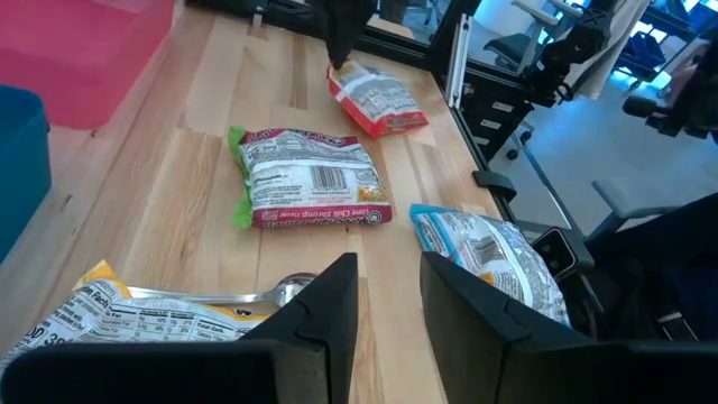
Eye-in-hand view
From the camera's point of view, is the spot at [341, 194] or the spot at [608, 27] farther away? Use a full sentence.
From the camera's viewpoint, the farther of the spot at [608, 27] and the spot at [341, 194] is the spot at [608, 27].

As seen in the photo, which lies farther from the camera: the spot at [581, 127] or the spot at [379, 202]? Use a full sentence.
Looking at the spot at [581, 127] and the spot at [379, 202], the one further back is the spot at [581, 127].

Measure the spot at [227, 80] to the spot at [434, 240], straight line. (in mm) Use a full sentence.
The distance separating the spot at [227, 80] and the spot at [434, 240] is roughly 304 mm.

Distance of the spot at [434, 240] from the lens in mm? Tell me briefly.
The depth at the spot at [434, 240] is 336 mm.

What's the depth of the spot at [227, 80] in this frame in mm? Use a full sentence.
The distance from the camera to the spot at [227, 80] is 428 mm.

